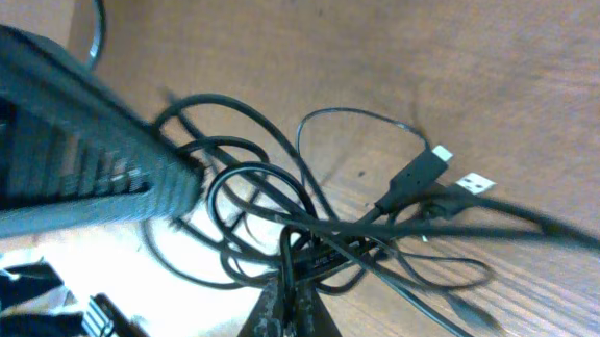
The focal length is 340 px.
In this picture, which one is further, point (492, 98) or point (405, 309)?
point (405, 309)

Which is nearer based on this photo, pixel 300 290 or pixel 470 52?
pixel 300 290

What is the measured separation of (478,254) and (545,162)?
87mm

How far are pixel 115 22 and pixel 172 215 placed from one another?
0.682m

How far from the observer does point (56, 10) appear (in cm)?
73.8

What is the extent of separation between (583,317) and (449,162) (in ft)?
0.468

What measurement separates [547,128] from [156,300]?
1.785ft

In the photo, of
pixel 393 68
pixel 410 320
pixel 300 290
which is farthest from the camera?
pixel 393 68

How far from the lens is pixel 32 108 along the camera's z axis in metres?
0.096

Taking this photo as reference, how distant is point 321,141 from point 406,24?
0.464 ft

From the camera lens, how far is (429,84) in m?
0.308

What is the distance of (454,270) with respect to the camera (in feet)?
0.941

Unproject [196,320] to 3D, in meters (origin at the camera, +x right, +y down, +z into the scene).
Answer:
(-0.145, 0.214, 0.467)

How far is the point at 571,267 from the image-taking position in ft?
0.799

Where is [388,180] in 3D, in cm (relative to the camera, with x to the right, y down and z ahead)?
(8.4, 1.2, 32.4)

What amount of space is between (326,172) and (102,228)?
49.4 cm

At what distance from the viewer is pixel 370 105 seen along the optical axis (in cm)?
33.9

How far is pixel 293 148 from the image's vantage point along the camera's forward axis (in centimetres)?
37.9

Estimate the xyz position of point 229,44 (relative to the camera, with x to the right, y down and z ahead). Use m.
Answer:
(-0.095, -0.169, 0.460)

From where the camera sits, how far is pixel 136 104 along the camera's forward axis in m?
0.586

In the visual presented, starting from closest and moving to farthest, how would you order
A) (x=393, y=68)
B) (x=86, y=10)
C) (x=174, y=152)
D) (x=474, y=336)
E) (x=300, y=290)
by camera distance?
(x=300, y=290), (x=174, y=152), (x=474, y=336), (x=393, y=68), (x=86, y=10)

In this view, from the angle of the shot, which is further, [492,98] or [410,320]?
[410,320]

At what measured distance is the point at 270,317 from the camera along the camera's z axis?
69 mm
